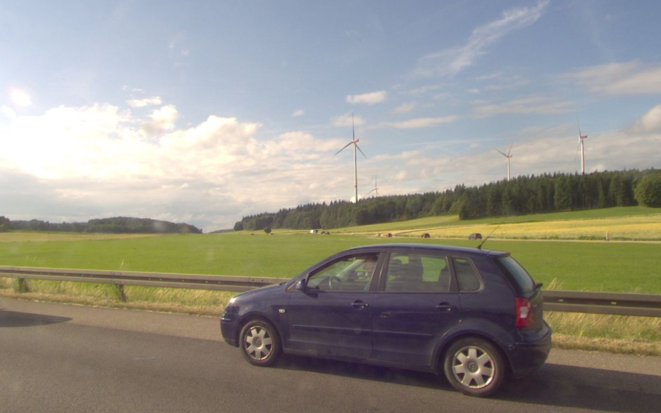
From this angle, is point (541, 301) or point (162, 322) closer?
point (541, 301)

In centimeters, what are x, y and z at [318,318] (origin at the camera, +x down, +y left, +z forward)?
(119, 14, 574)

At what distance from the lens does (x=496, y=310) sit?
5086 millimetres

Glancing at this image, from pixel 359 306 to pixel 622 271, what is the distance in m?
40.8

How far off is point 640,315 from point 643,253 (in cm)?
6362

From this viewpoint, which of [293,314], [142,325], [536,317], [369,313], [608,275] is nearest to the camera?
[536,317]

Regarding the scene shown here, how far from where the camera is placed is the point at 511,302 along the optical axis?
5.00m

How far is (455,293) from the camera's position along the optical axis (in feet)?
19.2

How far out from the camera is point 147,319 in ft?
31.0

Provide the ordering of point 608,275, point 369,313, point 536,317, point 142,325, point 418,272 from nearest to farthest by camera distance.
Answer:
point 536,317 < point 369,313 < point 418,272 < point 142,325 < point 608,275

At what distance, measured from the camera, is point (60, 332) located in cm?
804

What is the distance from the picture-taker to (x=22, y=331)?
26.1 ft

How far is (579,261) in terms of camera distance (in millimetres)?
53309

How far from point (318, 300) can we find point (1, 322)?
670 cm

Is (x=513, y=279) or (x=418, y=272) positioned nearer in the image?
(x=513, y=279)

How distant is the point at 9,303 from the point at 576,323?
1296 centimetres

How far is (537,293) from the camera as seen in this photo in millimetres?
5133

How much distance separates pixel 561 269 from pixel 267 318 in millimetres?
41503

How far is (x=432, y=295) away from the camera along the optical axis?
6.21 meters

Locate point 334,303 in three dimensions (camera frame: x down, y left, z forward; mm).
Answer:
(1013, -32, 5662)

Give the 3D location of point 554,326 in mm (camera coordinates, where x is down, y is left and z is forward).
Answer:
(1236, -2377, 5785)

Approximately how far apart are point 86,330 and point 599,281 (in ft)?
107
